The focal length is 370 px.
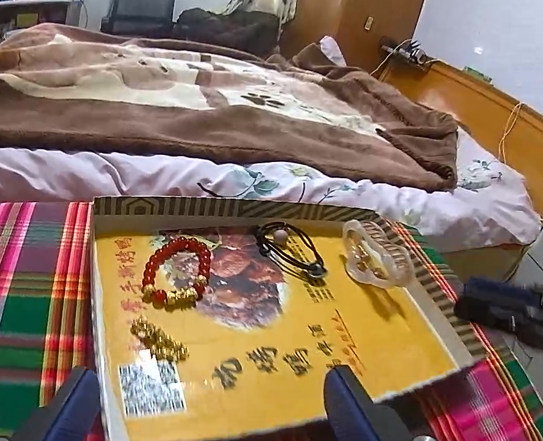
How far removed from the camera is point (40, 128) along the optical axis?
1.696 feet

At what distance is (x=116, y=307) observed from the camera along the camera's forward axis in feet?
0.818

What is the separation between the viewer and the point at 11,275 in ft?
0.788

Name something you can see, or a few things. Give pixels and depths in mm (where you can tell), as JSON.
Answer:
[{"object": "red bead bracelet", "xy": [176, 273]}, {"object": "black cord bracelet", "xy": [288, 251]}, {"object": "bed", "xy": [157, 102], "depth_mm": 801}, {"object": "yellow cardboard tray", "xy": [369, 363], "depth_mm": 281}, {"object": "small gold chain", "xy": [160, 341]}]

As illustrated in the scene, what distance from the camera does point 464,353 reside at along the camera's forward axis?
31.1 cm

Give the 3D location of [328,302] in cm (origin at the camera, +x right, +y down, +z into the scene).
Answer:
(5.2, 7.3, 32.7)

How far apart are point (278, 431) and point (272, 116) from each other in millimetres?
872

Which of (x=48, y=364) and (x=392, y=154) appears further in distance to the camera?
(x=392, y=154)

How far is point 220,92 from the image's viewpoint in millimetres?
1059

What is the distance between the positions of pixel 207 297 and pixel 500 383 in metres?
0.320

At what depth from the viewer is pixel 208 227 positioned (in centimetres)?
36.9

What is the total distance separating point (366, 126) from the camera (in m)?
1.302

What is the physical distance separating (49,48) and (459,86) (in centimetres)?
179.3

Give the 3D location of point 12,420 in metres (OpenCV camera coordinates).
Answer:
(-0.148, 0.114, 0.151)

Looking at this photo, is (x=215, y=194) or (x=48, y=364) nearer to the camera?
(x=48, y=364)

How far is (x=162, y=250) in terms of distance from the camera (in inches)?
12.04

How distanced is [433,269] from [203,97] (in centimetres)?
73.1

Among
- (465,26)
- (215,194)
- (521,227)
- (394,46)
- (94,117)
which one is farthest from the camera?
(394,46)
